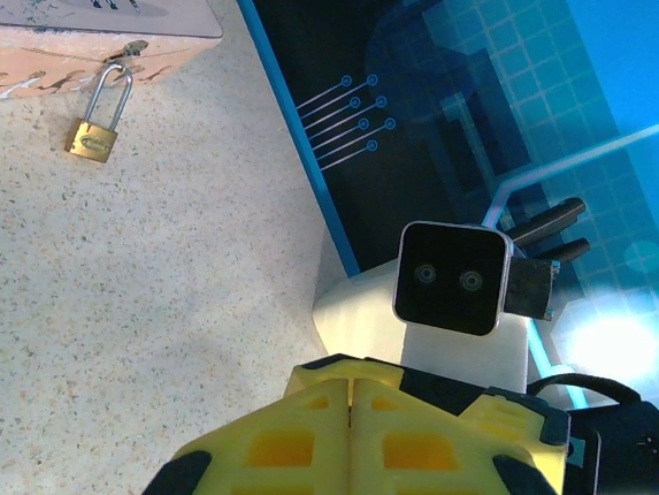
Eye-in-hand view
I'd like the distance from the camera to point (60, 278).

It's about 29.4 centimeters away.

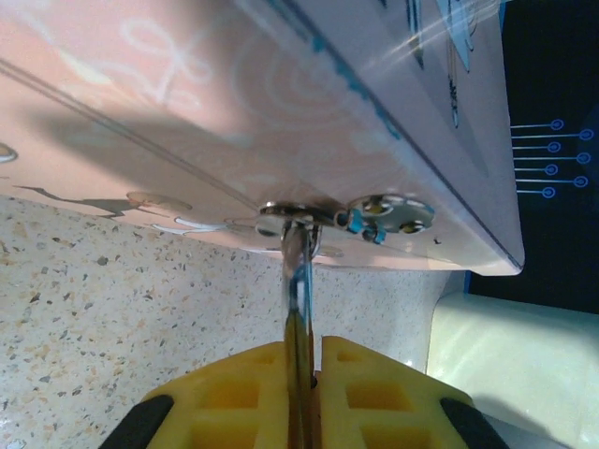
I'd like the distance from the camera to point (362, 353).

It's about 7.9 centimeters away.

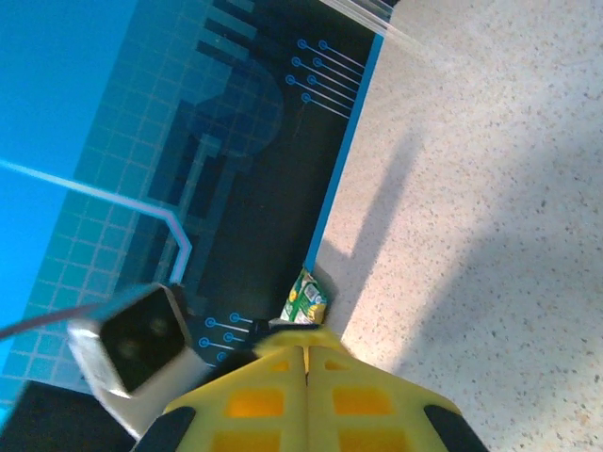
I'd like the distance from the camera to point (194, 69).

It's about 62.9 centimeters away.

